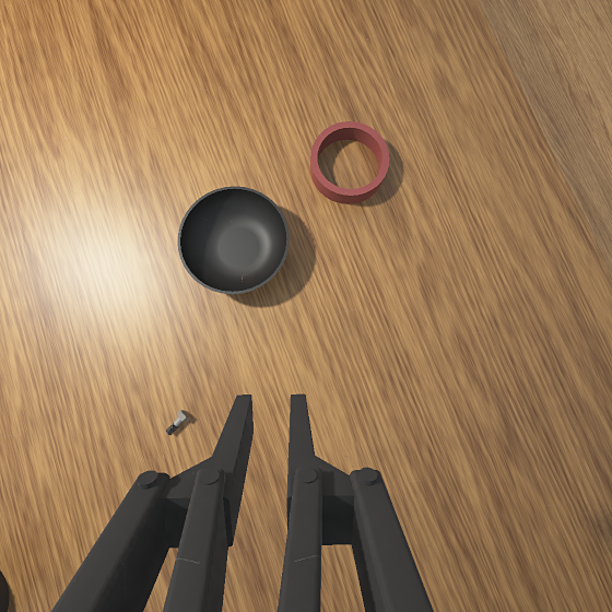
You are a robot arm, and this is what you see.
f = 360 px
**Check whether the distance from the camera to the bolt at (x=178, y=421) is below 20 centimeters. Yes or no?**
No

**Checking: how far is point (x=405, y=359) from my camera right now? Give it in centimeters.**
The depth is 41.1 centimeters.

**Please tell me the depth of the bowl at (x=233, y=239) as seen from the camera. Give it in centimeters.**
Depth: 42.3 centimeters.

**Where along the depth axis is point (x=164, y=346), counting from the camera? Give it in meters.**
I'd say 0.410 meters.

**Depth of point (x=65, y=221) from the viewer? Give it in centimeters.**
I'd say 42.9 centimeters.

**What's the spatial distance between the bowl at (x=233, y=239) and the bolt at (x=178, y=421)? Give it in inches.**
Close to 8.4 inches.

